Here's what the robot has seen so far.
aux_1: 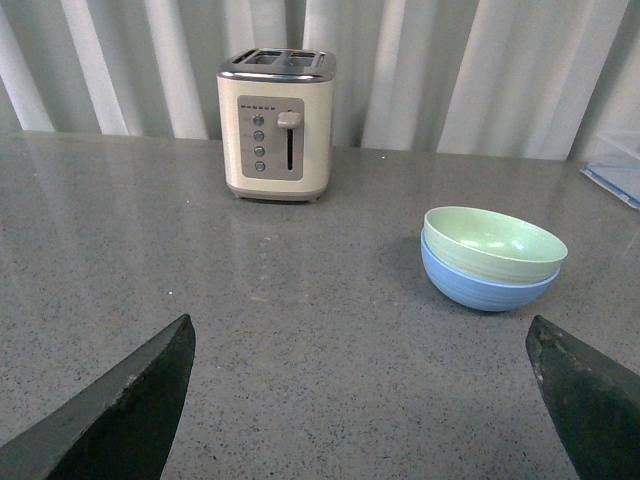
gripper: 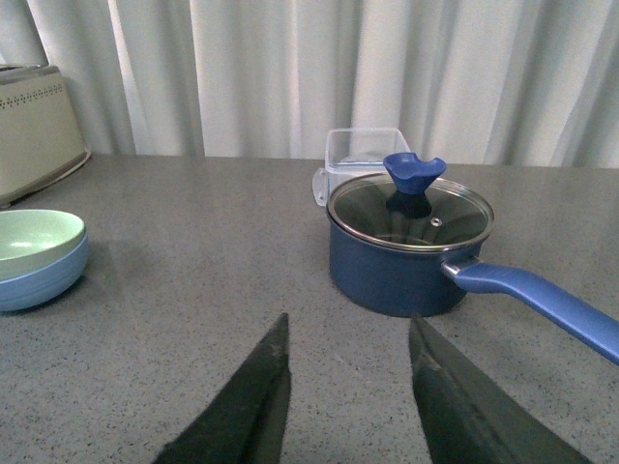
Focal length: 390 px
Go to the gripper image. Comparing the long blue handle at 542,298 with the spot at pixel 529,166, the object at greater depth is the spot at pixel 529,166.
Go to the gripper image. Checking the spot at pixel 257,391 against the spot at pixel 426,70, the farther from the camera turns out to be the spot at pixel 426,70.
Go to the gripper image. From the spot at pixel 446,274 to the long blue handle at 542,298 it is 85 mm.
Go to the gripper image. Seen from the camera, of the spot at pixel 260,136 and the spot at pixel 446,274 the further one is the spot at pixel 260,136.
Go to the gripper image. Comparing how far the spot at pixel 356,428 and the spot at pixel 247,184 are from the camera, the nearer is the spot at pixel 356,428.
